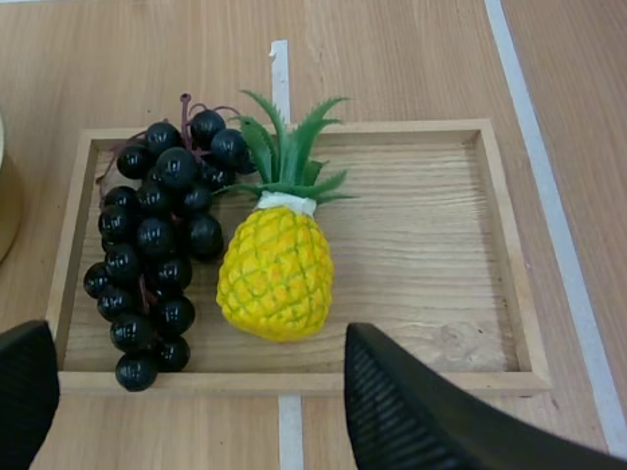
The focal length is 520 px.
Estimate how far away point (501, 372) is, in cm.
25.7
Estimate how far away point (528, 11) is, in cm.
38.7
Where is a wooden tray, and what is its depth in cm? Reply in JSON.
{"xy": [426, 245], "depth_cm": 30.4}
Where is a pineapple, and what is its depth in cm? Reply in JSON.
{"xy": [274, 292], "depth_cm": 23.9}
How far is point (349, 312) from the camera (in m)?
0.291
